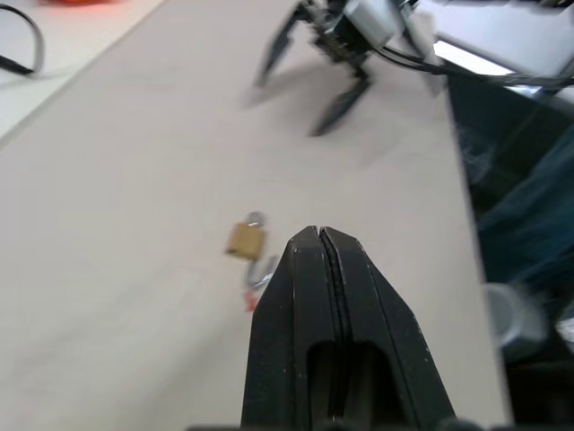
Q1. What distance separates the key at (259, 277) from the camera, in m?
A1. Roughly 0.232 meters

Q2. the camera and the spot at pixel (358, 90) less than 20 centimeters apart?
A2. Nope

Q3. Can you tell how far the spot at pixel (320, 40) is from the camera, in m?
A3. Roughly 0.300 meters

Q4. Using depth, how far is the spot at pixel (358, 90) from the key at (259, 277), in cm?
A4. Roughly 19.5 centimeters

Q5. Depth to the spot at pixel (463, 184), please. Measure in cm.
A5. Roughly 33.0 centimeters

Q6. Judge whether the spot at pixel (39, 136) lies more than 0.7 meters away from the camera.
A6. Nope

